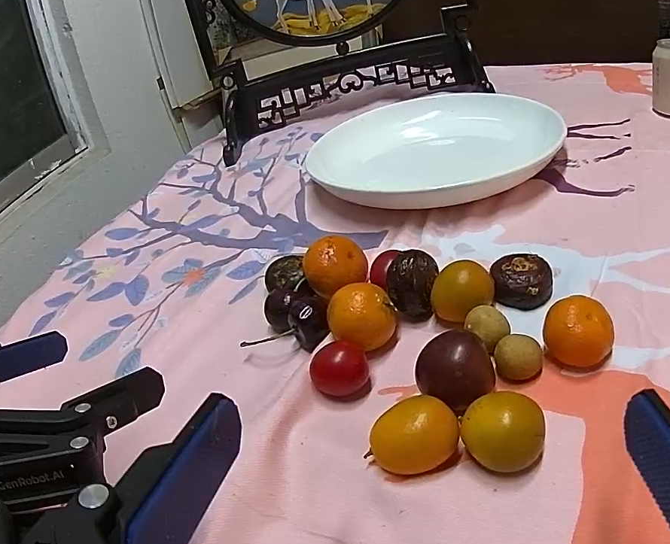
- Straight-line distance, pixel x=154, y=462 to pixel x=308, y=404, in metres? No need to be exact. Answer in JSON.
- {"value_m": 0.17}
- Straight-line distance, pixel x=398, y=236 to pixel x=412, y=83, in metres? No need to be exact. Answer in JSON.
- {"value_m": 0.38}
- Straight-line distance, pixel x=565, y=442 to pixel x=351, y=521, in metres? No need to be exact. Answer in JSON.
- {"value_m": 0.10}
- Compared to pixel x=154, y=462, how much farther from the lens is pixel x=308, y=404, in metres? No need to be exact. Answer in JSON.
- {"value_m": 0.17}
- How far is pixel x=412, y=83 from where the picture was taken, in metres? No need to be exact. Answer in JSON.
- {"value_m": 0.64}
- quick check: pixel x=398, y=236 or pixel x=355, y=533 closer to cam? Answer in JSON.
- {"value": "pixel x=355, y=533"}
